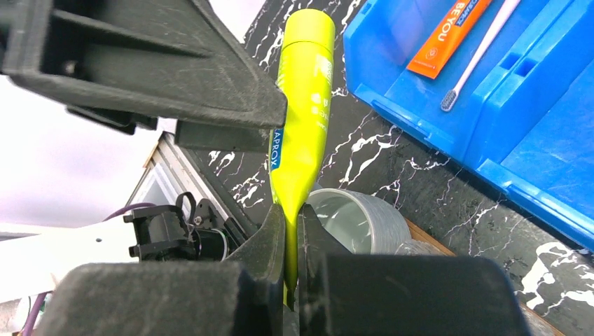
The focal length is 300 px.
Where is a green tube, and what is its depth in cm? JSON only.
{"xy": [298, 141], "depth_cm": 13.7}
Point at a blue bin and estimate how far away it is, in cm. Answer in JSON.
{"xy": [514, 132], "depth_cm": 25.6}
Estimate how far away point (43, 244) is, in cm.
31.7
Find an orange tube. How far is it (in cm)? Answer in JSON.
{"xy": [429, 59], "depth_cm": 33.9}
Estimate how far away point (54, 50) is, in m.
0.10
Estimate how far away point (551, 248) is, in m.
0.26
